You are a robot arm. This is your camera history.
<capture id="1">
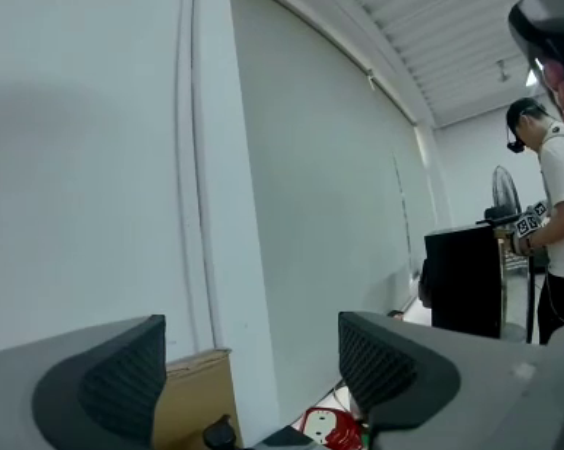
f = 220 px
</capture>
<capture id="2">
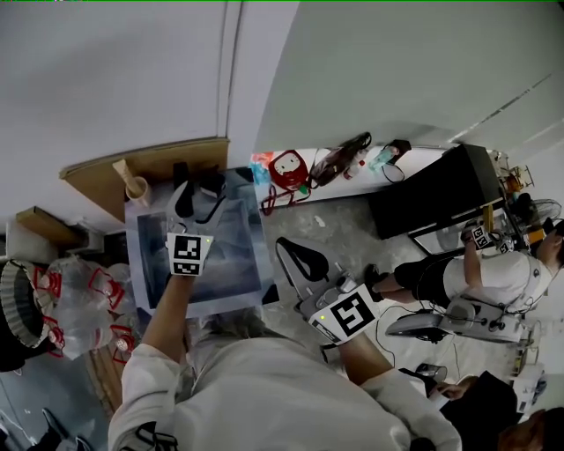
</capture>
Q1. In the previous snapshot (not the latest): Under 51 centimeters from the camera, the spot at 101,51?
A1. yes

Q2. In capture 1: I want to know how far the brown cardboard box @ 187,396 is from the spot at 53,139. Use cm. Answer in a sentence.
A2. The distance is about 39.4 centimeters.

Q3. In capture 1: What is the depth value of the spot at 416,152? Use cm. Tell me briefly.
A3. About 285.1 centimeters from the camera.

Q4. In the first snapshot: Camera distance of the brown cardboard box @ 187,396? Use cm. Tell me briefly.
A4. Somewhere near 23.6 centimeters.

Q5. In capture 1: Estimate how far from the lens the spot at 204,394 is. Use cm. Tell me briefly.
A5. Approximately 25.3 centimeters.

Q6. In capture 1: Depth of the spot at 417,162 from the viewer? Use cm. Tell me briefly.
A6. Depth: 276.5 centimeters.

